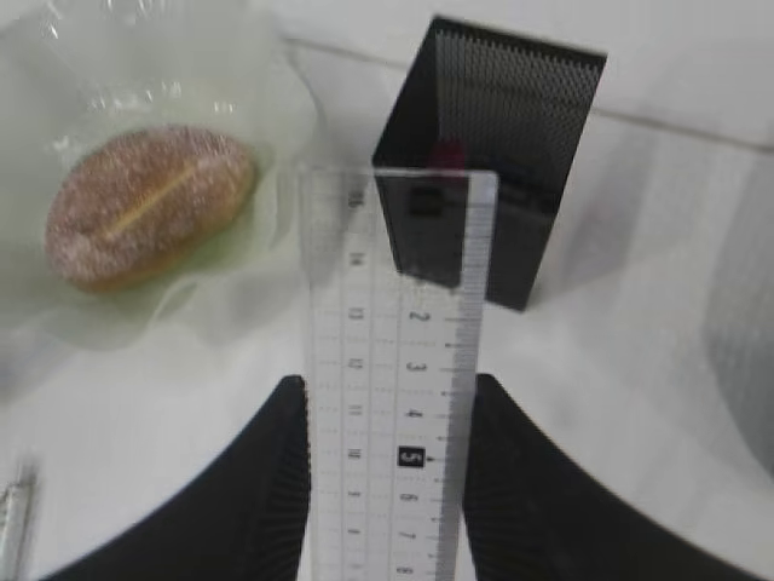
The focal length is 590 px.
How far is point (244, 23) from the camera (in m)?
0.338
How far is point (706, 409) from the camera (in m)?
0.279
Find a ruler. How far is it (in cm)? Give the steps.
Pixel: (393, 338)
Edge pixels: (307, 374), (474, 374)
Span in pixels = 474 − 307 = 167 px
Real span ≈ 2.9 cm
Depth = focal length × real span ÷ span in pixels = 590 × 2.9 ÷ 167 = 10.2 cm
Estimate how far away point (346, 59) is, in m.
0.380
